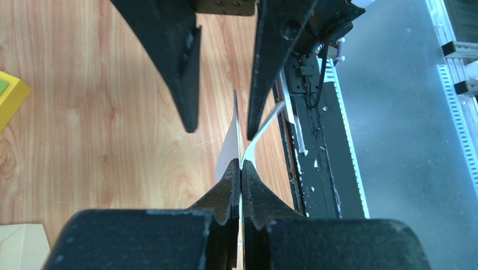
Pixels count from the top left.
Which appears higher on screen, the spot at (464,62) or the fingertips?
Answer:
the spot at (464,62)
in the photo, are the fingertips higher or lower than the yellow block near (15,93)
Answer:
lower
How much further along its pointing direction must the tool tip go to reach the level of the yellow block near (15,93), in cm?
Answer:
12.8 centimeters
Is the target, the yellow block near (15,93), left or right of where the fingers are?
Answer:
left
